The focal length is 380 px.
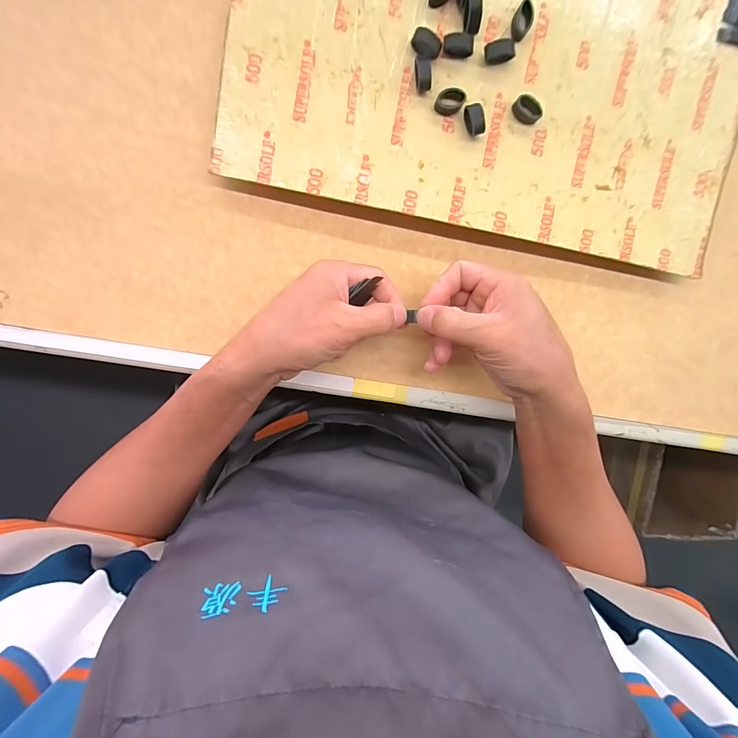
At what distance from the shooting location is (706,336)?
344mm

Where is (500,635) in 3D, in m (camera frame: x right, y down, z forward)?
(0.063, 0.128, 0.180)

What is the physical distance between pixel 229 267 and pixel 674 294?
0.38 metres

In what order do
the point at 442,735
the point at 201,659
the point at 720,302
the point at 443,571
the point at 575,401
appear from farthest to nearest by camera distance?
the point at 720,302, the point at 575,401, the point at 443,571, the point at 201,659, the point at 442,735

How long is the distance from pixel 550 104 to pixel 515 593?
1.114ft

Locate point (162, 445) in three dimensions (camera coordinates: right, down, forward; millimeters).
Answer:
(-144, 53, 264)

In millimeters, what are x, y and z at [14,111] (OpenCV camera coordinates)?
(-251, -183, 266)

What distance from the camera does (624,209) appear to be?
302mm

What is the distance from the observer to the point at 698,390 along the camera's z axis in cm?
34.5

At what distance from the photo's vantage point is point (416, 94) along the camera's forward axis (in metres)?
0.28

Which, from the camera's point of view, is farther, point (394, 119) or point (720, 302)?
point (720, 302)

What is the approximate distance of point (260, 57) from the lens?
0.867 feet

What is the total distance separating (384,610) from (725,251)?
0.41 metres

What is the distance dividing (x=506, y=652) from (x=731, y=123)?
0.42 meters

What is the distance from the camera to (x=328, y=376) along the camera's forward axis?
12.57 inches

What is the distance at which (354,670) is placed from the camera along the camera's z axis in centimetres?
15.5

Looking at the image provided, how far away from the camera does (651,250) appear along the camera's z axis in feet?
1.01

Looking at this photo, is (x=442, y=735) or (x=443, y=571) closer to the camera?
(x=442, y=735)

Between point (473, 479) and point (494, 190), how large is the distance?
347mm

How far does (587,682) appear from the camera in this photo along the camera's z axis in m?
0.17

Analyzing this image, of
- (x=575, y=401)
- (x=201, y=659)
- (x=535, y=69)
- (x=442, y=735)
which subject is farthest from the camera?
(x=535, y=69)

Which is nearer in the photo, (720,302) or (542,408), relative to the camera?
(542,408)

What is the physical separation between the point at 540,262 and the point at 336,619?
29.8 cm
